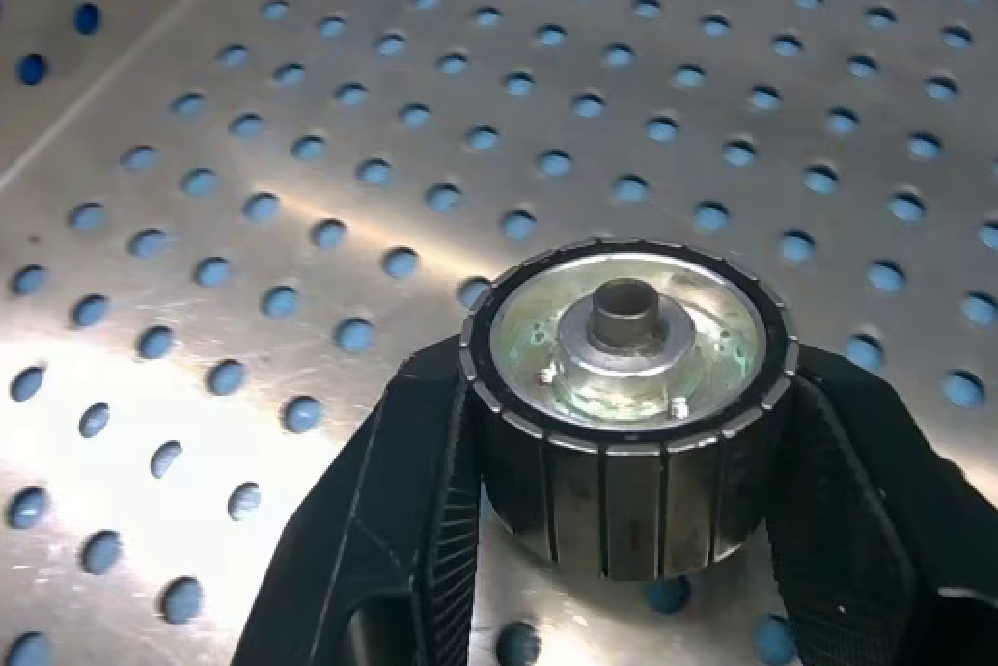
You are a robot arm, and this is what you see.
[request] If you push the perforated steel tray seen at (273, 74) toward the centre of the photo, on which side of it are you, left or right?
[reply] left
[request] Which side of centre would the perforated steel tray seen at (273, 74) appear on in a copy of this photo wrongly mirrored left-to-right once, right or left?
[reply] right
